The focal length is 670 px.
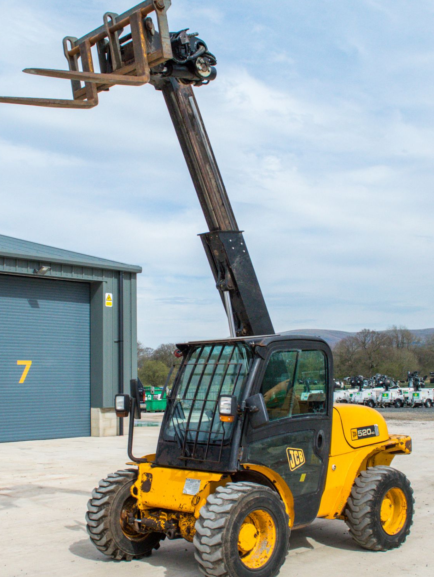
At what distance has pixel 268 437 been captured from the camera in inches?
245

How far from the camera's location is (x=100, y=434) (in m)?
21.4

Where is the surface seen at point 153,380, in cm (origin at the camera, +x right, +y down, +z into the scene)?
(-537, 780, 5716)

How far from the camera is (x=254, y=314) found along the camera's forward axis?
7.09 meters

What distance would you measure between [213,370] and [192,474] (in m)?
1.01

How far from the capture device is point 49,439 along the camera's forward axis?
20.4m

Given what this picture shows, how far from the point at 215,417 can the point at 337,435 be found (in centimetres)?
158

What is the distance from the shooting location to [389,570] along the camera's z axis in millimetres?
6416

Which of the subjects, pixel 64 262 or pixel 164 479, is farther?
pixel 64 262

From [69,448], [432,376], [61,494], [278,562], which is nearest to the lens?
[278,562]

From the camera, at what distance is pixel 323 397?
692 centimetres

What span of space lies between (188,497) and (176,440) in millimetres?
594

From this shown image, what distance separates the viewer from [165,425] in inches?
266

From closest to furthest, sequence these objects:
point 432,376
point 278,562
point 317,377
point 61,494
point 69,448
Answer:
point 278,562
point 317,377
point 61,494
point 69,448
point 432,376

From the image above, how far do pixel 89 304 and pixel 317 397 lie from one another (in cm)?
1600

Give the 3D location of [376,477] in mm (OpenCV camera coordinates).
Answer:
(1660, 1971, 7058)

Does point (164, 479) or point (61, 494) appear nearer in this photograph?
point (164, 479)

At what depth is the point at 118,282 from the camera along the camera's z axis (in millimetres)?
22200

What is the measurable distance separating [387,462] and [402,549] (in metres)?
1.16

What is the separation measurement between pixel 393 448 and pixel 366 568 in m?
1.74

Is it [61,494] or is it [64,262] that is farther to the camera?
[64,262]

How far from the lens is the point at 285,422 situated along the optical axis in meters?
6.41

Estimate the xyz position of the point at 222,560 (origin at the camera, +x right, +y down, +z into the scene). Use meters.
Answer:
(0.04, 2.17, 5.44)
